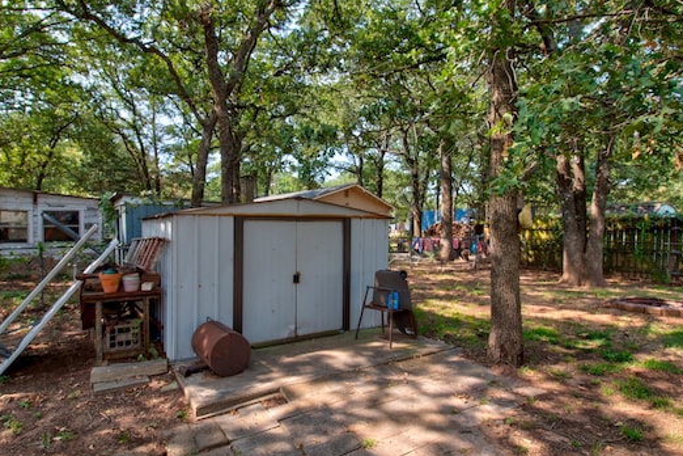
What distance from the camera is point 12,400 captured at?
3604 millimetres

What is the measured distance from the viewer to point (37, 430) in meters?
3.10

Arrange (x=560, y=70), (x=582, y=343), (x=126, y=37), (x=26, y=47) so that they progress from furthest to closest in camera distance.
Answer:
(x=26, y=47) → (x=126, y=37) → (x=582, y=343) → (x=560, y=70)

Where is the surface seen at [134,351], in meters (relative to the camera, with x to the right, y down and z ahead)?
(-2.58, 1.53, 4.55)

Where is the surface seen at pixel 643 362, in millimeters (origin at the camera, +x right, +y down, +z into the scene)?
(3508, 1575, 4737)

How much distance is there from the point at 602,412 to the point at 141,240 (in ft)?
19.3

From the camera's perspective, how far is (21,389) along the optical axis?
12.6 ft

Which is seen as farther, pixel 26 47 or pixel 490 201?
pixel 26 47

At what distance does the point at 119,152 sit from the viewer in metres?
19.3

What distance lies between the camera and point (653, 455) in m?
2.89

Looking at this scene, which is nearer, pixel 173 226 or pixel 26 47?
pixel 173 226

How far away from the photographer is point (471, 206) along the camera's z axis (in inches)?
1028

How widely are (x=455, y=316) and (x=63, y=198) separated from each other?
506 inches

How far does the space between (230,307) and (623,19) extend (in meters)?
4.67

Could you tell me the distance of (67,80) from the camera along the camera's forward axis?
11498 millimetres

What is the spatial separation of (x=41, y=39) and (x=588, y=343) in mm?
14307

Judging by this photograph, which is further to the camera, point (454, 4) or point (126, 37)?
point (126, 37)

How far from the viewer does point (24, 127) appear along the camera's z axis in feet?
47.9

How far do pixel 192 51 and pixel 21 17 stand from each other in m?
5.86

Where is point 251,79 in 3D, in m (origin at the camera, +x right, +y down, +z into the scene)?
(-2.51, -4.11, 10.57)

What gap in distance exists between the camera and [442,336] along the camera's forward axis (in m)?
5.77

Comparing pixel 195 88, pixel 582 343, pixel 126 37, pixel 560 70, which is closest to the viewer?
pixel 560 70

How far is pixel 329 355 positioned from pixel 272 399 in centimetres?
116
